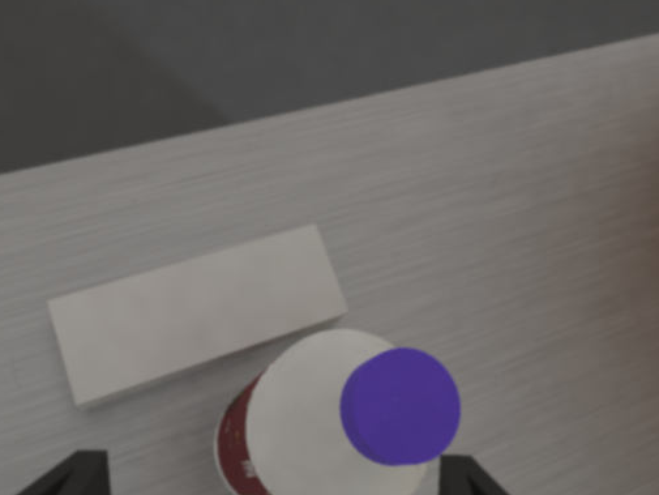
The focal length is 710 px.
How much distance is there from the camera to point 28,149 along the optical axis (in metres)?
1.29

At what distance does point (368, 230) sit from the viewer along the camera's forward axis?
1.364 ft

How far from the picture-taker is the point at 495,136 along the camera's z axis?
0.46m

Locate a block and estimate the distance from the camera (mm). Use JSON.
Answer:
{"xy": [195, 314], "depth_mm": 350}

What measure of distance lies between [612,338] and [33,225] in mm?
338

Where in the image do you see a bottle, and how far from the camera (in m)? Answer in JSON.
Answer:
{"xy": [311, 440], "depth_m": 0.213}

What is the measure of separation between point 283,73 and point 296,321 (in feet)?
3.85

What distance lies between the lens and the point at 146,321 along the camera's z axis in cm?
34.3

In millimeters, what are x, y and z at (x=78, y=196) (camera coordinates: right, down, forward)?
(-133, -27, 380)

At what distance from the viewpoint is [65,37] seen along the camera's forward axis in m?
1.37

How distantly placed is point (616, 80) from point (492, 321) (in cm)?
21.0

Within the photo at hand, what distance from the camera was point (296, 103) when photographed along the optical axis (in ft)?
4.75

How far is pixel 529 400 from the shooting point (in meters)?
0.41

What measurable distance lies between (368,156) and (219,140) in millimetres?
90

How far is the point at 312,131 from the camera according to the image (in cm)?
42.6

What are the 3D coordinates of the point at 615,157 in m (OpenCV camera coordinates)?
(0.193, -0.061, 0.477)
